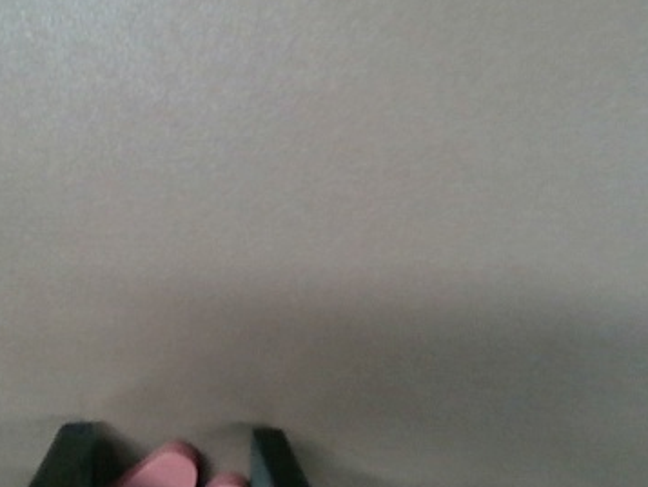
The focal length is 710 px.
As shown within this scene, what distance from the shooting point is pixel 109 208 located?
15.2 centimetres

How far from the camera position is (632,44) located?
15.5 centimetres

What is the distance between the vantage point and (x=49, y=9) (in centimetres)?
14.8

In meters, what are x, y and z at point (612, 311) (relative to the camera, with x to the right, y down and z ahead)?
(0.061, 0.014, 0.160)

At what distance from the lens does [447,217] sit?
15.6 centimetres

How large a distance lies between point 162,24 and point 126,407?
8.6 cm

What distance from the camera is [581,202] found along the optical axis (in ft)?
0.52

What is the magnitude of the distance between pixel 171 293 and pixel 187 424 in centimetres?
3.0

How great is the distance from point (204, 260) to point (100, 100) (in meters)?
0.04

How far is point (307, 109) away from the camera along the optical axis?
15.3 centimetres

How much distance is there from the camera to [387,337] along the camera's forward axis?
6.23 inches

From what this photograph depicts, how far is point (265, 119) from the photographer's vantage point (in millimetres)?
152

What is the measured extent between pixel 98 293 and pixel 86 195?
0.02 m

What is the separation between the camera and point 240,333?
0.514 ft

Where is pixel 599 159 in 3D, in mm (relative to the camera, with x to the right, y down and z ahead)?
(58, -18, 157)

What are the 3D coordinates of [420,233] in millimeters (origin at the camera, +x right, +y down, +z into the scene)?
(20, -2, 156)

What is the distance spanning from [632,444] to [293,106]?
103 mm
